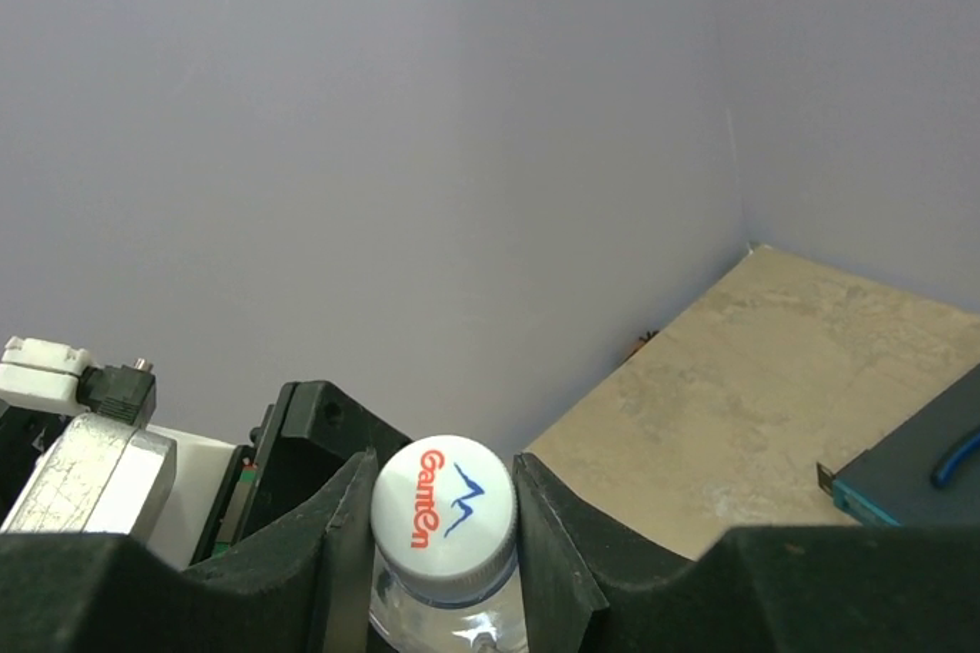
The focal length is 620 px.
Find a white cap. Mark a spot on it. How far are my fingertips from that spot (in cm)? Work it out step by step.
Where the fingertips would meet: at (446, 470), depth ≈ 14.6 cm
White cap: at (442, 511), depth ≈ 12.2 cm
Forward = object depth - fingertip depth = 12.2 - 14.6 = -2.4 cm
Right of the fingertips ≈ 0.0 cm
Down from the fingertips ≈ 0.2 cm
Straight-line distance = sqrt(forward^2 + right^2 + down^2) = sqrt((-2.4)^2 + 0.0^2 + 0.2^2) = 2.4 cm
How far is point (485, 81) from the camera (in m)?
0.600
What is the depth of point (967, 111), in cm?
54.8
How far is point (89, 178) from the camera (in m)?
0.476
